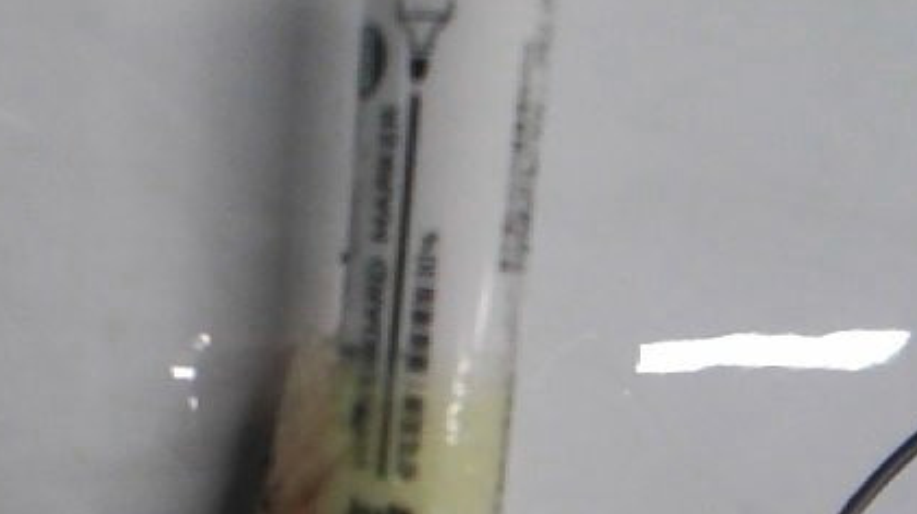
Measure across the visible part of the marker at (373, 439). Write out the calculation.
Real size ~ 2.2 cm
Endpoints: (277, 430), (505, 453)
Size in the image = sqrt((505 - 277)**2 + (453 - 430)**2) = 229 px
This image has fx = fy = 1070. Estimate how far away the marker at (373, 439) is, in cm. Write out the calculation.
Distance = focal length * real size / size in the image = 1070 * 2.2 / 229 = 10.3 cm
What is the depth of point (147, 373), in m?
0.110
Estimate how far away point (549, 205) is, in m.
0.120
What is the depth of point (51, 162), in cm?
10.2
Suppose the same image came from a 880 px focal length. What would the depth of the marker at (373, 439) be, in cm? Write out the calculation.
Distance = focal length * real size / size in the image = 880 * 2.2 / 229 = 8.5 cm
